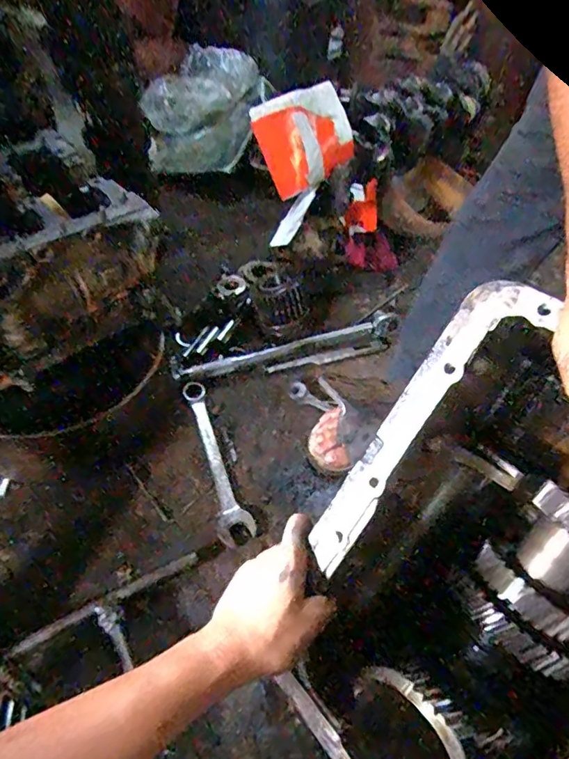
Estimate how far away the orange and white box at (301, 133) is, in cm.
95.5
